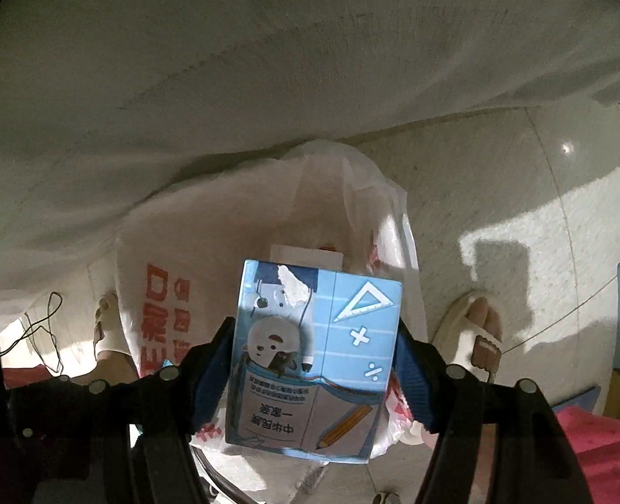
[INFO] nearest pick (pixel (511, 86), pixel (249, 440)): pixel (249, 440)
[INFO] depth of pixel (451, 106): 15cm
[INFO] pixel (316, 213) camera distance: 25cm
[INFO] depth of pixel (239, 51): 6cm
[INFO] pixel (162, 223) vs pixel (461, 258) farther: pixel (461, 258)
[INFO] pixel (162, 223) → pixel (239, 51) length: 18cm
